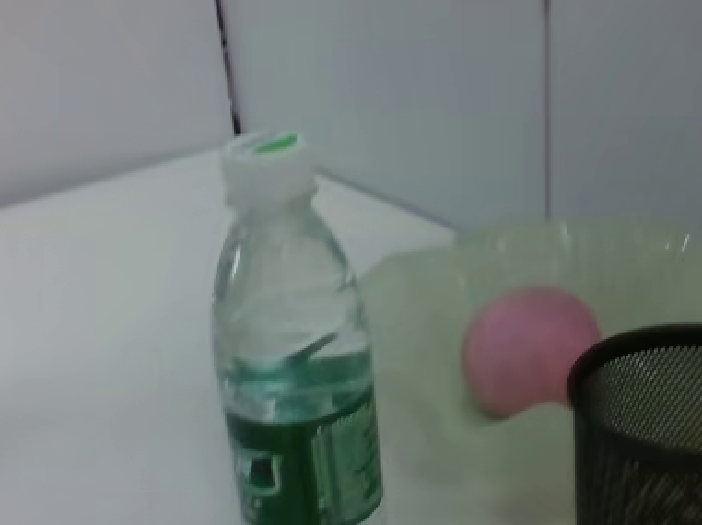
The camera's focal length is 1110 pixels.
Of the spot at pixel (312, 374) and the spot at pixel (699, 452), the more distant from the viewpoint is the spot at pixel (312, 374).
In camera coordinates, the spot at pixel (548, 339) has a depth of 509 mm.
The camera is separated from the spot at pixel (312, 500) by 419 mm.
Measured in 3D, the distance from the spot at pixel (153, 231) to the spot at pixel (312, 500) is 448 mm.
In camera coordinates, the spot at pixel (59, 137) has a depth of 924 mm.
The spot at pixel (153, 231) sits 832 mm from the camera.
